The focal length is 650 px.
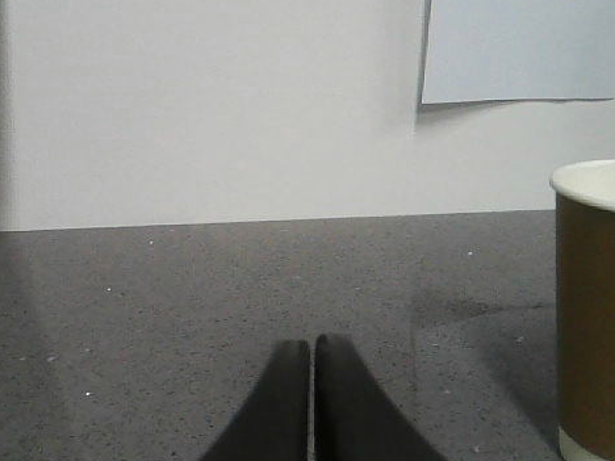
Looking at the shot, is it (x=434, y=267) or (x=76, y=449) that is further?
(x=434, y=267)

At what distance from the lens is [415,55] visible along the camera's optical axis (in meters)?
0.621

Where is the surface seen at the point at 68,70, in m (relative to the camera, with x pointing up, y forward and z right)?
(0.148, 0.600, -0.219)

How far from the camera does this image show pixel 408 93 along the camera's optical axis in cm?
63.1

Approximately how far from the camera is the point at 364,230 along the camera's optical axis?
61.3 cm

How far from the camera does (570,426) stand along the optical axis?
11.53 inches

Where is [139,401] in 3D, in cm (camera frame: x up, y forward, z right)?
(-8.9, 34.3, -8.7)

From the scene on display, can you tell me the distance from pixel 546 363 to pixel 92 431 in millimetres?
251

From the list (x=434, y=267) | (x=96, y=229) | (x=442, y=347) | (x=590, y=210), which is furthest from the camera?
(x=96, y=229)

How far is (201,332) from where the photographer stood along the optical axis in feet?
1.365

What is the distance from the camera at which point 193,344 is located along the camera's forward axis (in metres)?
0.400

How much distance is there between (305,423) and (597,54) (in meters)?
0.634

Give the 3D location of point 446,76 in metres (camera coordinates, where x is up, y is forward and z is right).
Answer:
(0.147, 0.619, 0.132)

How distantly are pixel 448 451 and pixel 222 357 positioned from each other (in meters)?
0.143

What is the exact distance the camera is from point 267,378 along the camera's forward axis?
9.8cm

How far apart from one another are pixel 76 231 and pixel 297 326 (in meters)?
0.295

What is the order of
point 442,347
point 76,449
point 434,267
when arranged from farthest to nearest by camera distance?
point 434,267, point 442,347, point 76,449

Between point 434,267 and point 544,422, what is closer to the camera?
point 544,422

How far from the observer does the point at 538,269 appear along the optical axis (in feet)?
1.707

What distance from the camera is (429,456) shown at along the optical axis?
7.9cm

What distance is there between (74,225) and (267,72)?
24.2cm

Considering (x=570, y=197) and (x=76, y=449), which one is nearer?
(x=570, y=197)

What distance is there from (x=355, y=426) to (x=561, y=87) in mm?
619
